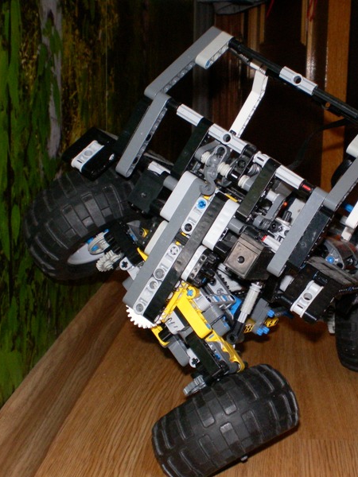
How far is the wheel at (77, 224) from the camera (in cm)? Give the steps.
Edge pixels: (24, 218), (136, 218)
Actual size ≈ 7.4 cm
Size in pixels = 136 - 24 = 112 px
Focal length ≈ 810 px
Distance from the camera = focal length · actual size / size in pixels = 810 · 7.4 / 112 = 53.5 cm
